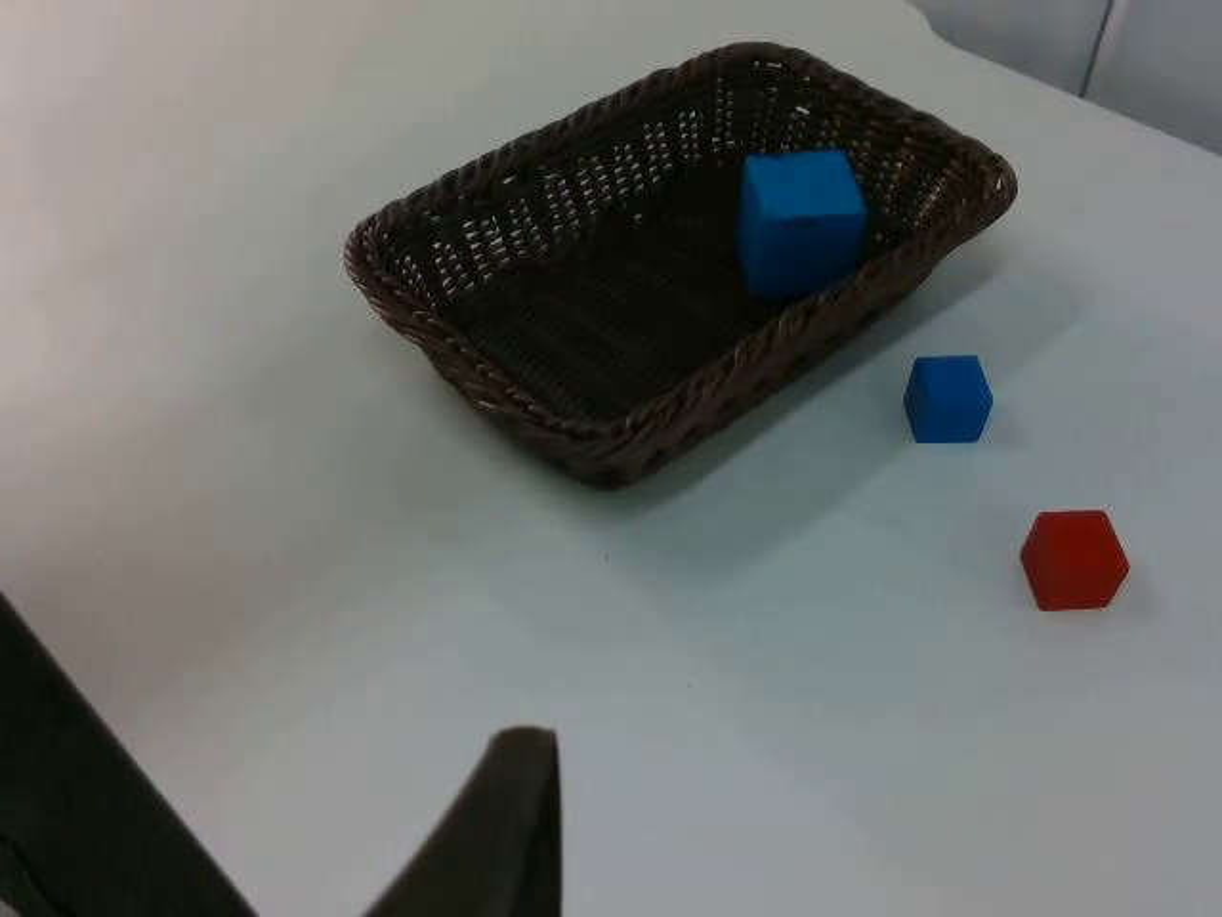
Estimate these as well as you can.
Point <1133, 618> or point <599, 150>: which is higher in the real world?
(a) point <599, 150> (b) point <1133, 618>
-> a
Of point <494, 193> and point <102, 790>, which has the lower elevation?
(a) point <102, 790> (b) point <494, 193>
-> a
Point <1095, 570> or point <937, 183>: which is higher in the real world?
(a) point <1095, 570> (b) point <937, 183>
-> b
